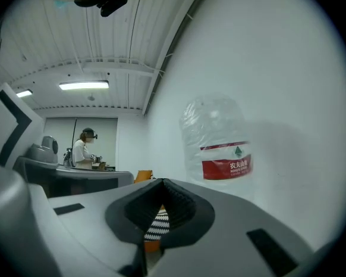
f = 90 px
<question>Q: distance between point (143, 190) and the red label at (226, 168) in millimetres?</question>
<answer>approx. 235mm</answer>
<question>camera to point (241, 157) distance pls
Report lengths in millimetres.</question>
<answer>approx. 227mm</answer>
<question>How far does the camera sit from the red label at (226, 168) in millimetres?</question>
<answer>approx. 228mm</answer>
